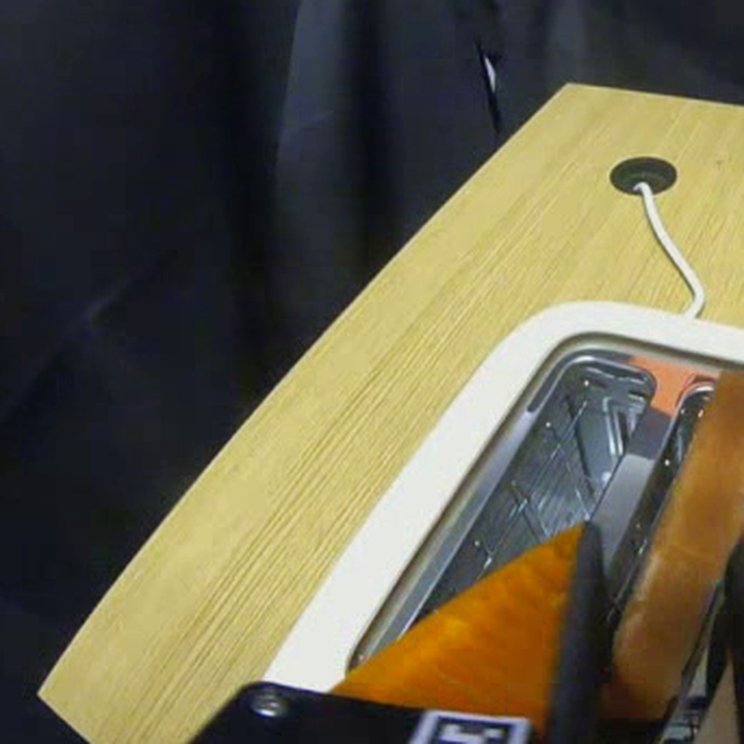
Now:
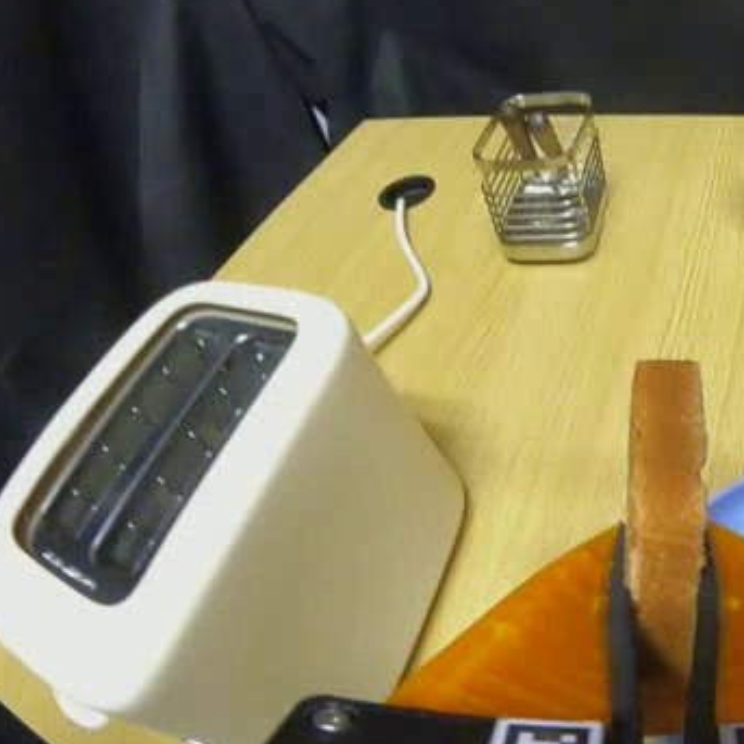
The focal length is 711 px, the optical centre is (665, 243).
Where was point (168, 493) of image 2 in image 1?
hidden
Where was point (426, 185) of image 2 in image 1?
[664, 171]
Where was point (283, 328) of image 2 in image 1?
out of view
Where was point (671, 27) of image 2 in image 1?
out of view
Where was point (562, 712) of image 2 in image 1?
on the gripper
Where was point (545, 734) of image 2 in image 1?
on the gripper
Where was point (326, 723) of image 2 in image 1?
on the gripper
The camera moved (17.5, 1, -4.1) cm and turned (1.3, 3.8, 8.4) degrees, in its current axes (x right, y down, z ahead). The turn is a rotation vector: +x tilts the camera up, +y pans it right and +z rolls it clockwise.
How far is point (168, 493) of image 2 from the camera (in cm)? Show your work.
Same point in image 1: hidden, so can't triangulate
Depth ≈ 20.9 cm
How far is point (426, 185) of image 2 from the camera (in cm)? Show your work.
Same point in image 1: (664, 171)
Lens distortion: too large to triangulate
Depth ≈ 63.4 cm
